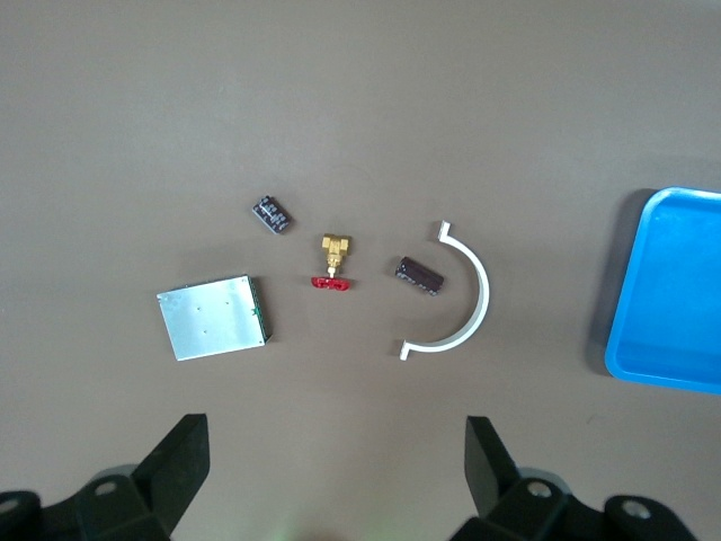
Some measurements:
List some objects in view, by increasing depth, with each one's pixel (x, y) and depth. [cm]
1. brass valve: [336, 248]; 57.9 cm
2. silver metal box: [201, 320]; 59.4 cm
3. white curved handle: [462, 335]; 59.9 cm
4. blue plastic tray: [666, 330]; 60.3 cm

